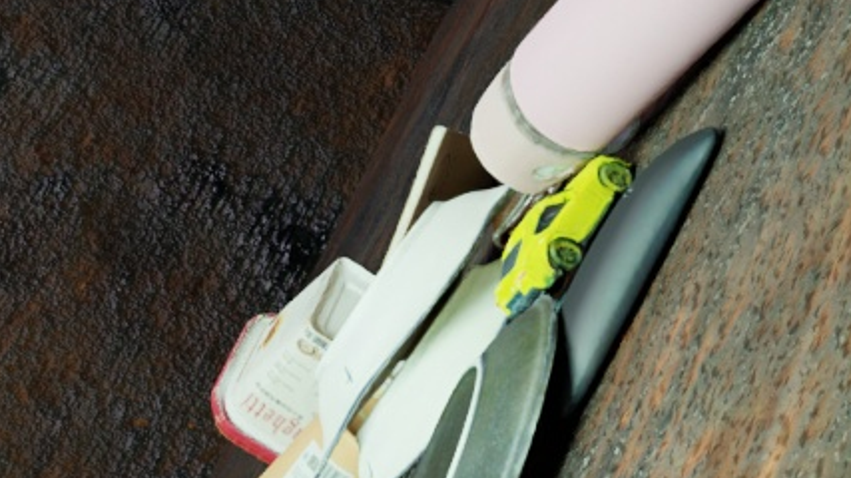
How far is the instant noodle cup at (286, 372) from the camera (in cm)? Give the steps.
Endpoints: (342, 258), (244, 452)
Physical span ≈ 14.7 cm
Span in pixels = sqrt((342 - 244)^2 + (452 - 258)^2) = 217 px
Focal length ≈ 1830 px
Depth = focal length * physical span / span in pixels = 1830 * 14.7 / 217 = 124.0 cm
